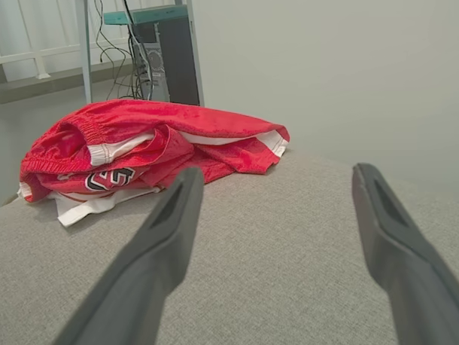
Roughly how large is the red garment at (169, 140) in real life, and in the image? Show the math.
Physical span ≈ 31.3 cm
Endpoints: (23, 160), (280, 125)
Span in the image = √((280 − 23)² + (160 − 125)²) = 259 px
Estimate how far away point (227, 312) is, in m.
0.261
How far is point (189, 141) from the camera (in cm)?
43.4
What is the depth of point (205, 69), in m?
1.010
